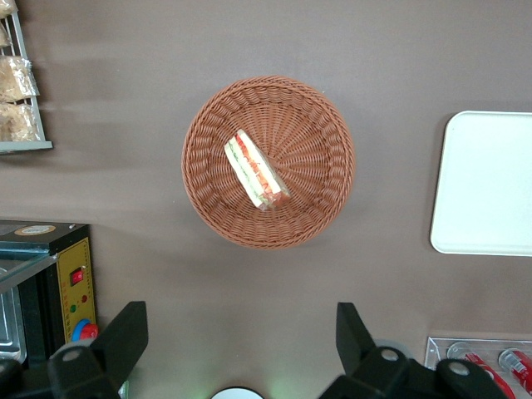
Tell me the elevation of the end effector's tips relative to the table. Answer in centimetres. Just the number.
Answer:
45.3
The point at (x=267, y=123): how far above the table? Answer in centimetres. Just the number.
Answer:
1.6
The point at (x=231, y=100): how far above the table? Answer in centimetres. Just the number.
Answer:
4.1
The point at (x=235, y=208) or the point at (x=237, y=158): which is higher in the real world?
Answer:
point at (x=237, y=158)
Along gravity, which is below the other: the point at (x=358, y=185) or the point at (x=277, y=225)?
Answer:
point at (x=358, y=185)
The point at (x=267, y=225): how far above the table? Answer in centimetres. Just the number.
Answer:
2.5
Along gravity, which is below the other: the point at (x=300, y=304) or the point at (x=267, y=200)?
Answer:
point at (x=300, y=304)
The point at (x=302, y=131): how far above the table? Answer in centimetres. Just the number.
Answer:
1.7
